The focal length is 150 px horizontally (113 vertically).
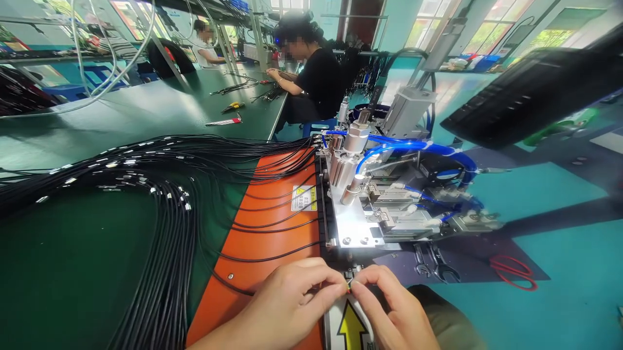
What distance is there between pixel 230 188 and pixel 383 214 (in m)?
0.315

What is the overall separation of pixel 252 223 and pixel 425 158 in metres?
0.341

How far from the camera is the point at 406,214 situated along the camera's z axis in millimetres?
261

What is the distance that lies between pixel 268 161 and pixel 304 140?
0.146 meters

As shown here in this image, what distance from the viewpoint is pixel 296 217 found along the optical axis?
0.937 ft

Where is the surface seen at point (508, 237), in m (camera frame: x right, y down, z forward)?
(0.511, 0.214, 0.403)

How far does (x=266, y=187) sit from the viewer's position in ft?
1.136

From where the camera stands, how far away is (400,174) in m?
0.354

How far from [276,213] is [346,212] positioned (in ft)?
0.474

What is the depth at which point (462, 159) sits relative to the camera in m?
0.223

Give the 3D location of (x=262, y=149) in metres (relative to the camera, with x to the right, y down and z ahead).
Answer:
(-0.153, -0.108, 0.459)

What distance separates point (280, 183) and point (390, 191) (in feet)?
0.776

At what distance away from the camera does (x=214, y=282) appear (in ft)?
0.683

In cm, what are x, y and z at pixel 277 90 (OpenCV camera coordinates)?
(-23.2, -72.4, 98.3)

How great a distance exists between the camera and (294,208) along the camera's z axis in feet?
0.996

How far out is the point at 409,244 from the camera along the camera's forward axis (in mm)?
377

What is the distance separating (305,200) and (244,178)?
0.548 feet

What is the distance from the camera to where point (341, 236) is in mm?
187
